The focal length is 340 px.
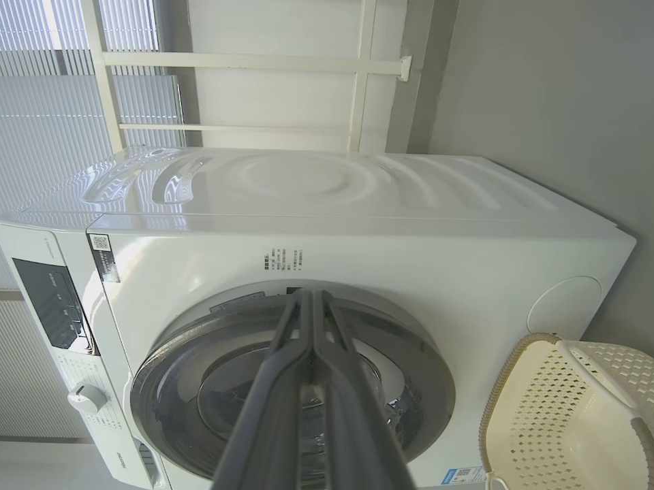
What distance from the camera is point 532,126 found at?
0.675 meters

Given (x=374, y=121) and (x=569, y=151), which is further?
(x=374, y=121)

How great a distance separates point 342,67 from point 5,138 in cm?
123.0

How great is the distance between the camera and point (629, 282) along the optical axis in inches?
18.71

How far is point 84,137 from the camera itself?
3.687ft

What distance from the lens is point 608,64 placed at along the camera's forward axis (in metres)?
0.504

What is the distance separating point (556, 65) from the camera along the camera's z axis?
1.996 ft

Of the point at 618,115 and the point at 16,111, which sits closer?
the point at 618,115

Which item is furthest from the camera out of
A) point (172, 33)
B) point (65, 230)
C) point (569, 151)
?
point (172, 33)

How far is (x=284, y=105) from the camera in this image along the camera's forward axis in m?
1.115

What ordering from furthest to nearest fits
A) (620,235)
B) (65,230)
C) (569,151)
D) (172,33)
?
(172,33) > (569,151) > (620,235) > (65,230)

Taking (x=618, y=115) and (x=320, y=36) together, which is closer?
(x=618, y=115)

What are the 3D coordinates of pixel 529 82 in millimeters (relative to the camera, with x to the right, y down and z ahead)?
(403, -325, 680)

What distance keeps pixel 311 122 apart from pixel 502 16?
1.979 ft

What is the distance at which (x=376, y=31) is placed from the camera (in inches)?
41.74

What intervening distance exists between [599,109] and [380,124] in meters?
0.759

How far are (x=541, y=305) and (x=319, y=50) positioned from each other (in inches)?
38.39

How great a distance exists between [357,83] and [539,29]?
531 mm

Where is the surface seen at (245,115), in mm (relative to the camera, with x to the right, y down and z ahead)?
(-277, -443, 1118)

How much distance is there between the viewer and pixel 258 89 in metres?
1.081

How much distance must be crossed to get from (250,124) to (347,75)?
36.1 centimetres

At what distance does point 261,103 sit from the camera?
3.618 ft

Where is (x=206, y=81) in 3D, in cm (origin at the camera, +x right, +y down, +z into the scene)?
(-39.0, -53.3, 105.0)
